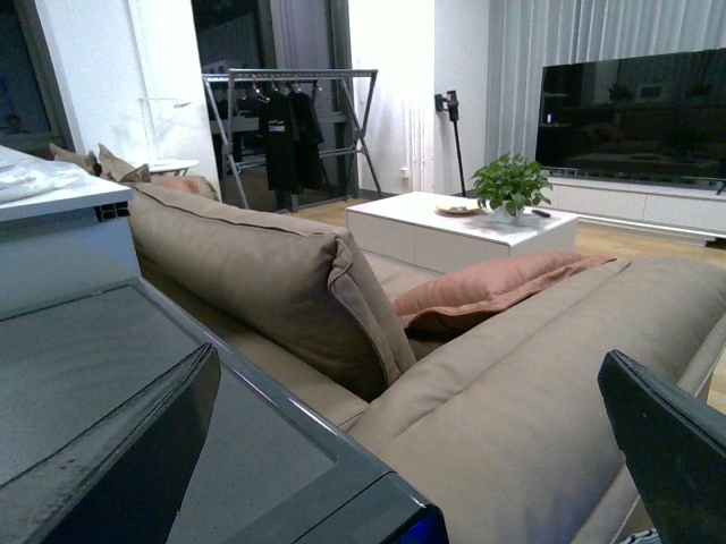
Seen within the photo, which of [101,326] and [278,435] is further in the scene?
[101,326]

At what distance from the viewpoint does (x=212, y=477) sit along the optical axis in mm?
280

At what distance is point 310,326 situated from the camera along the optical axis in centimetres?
65.7

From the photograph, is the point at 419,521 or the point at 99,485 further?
the point at 419,521

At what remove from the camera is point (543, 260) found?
1.11 meters

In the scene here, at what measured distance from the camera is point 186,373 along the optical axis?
0.286 ft

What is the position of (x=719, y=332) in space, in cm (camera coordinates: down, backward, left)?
(9.8, -81.3, -64.8)

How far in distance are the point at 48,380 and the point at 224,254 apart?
14.39 inches

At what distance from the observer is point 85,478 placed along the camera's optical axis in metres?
0.06

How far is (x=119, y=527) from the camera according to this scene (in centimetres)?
7.1

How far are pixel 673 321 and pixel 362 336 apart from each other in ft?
1.70

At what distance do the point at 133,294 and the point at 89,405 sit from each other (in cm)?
23.8

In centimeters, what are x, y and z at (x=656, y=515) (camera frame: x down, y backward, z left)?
(4.5, -8.6, -5.6)

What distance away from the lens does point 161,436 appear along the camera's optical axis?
0.08m

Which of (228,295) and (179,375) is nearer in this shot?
(179,375)

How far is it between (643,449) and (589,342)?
23.85 inches

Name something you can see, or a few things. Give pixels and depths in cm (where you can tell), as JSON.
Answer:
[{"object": "white coffee table", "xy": [453, 226]}, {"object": "TV", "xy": [634, 107]}, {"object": "brown cushion", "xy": [283, 283], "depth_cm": 63.6}, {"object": "clothes rack", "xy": [302, 75]}]

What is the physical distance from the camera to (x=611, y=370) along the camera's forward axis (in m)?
0.10
